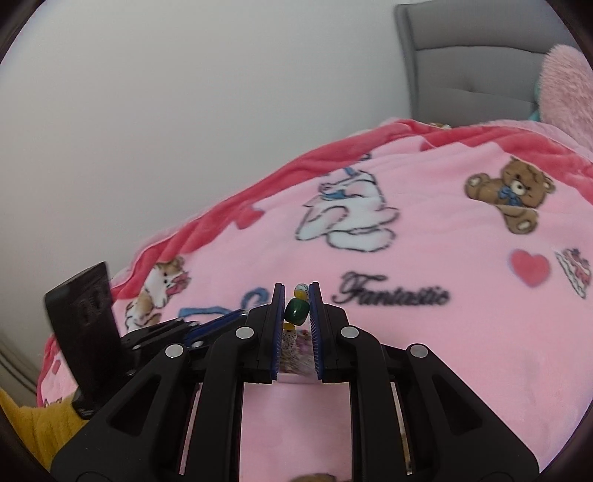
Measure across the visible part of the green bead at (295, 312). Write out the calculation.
Actual size ≈ 1.3 cm
Edge pixels: (292, 323), (300, 299)
Size in pixels = √((300 − 292)² + (323 − 299)²) = 25 px
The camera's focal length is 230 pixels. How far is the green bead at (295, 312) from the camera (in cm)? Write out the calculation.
Distance from the camera = focal length × actual size ÷ size in pixels = 230 × 1.3 ÷ 25 = 12.0 cm
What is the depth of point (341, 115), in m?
0.778
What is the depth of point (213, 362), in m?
0.065
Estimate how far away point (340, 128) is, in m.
0.804
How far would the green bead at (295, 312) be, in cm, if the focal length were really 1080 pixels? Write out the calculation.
Distance from the camera = focal length × actual size ÷ size in pixels = 1080 × 1.3 ÷ 25 = 56.2 cm
